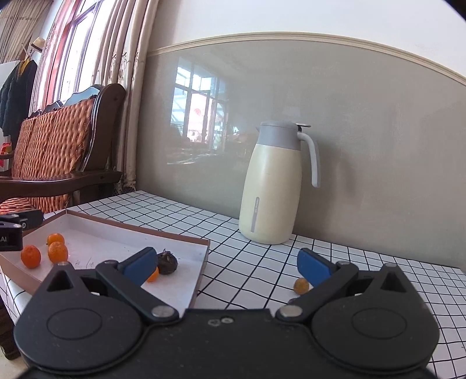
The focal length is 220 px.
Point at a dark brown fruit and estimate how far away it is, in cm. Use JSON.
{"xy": [167, 265], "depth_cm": 32.8}
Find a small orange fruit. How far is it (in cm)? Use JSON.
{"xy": [55, 237], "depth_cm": 30.6}
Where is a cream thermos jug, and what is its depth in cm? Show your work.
Position in the image: (272, 184)
Edge pixels: (270, 244), (294, 123)
Size in pixels = √((294 - 270)² + (244 - 123)²) = 123 px
Physical size ≈ 27.5 cm
Depth = focal length × physical size / size in pixels = 220 × 27.5 / 123 = 49.2 cm
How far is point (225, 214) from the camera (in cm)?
69.1
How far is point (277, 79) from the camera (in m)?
0.546
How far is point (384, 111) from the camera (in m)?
0.434
